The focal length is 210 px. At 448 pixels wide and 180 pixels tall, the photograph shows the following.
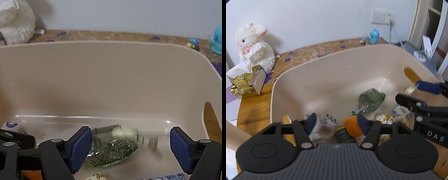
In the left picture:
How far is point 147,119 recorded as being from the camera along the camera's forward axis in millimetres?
296

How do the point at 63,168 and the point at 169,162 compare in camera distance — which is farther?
the point at 169,162

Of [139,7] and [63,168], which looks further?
[139,7]

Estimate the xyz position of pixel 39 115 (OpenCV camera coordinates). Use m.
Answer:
(-0.109, 0.040, 0.315)

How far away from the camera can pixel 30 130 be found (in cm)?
29.4

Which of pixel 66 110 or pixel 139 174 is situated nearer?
pixel 139 174

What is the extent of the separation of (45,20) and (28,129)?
1.283ft

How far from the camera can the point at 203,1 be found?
1.513ft

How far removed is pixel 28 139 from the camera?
0.590 ft

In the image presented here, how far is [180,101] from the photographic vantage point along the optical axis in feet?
0.87

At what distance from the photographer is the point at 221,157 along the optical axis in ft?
0.25

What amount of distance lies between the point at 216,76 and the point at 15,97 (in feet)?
0.89

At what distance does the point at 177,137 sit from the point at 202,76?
0.12 meters

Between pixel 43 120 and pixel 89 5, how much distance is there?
0.35 meters

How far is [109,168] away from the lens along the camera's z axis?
0.24m

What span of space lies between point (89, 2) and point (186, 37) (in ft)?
0.88

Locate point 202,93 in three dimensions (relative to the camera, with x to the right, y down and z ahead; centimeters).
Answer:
(9.9, 0.4, 22.2)

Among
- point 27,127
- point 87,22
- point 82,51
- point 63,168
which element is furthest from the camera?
point 87,22

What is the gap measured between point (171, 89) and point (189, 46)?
238 mm

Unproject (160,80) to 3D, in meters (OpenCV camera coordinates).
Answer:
(0.061, -0.011, 0.264)

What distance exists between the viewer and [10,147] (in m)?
0.09

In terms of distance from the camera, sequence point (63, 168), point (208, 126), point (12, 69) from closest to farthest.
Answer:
point (63, 168), point (208, 126), point (12, 69)

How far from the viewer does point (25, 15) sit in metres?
0.50
